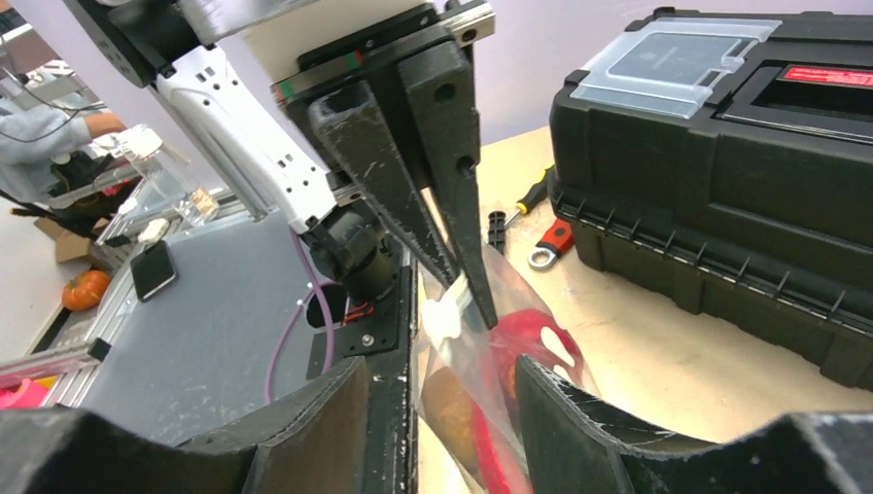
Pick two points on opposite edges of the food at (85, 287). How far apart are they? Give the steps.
Physical size ≈ 24.4 cm
Edges: (74, 311), (94, 271)
Size in the image = sqrt((94 - 74)^2 + (311 - 271)^2) = 45 px
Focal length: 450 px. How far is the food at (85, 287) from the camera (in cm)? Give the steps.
Distance from the camera = focal length * physical size / size in the image = 450 * 24.4 / 45 = 244.0 cm
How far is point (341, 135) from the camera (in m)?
0.147
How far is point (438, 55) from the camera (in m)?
0.144
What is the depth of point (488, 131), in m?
0.757
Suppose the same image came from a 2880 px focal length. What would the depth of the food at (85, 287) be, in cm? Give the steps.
Distance from the camera = focal length * physical size / size in the image = 2880 * 24.4 / 45 = 1561.6 cm
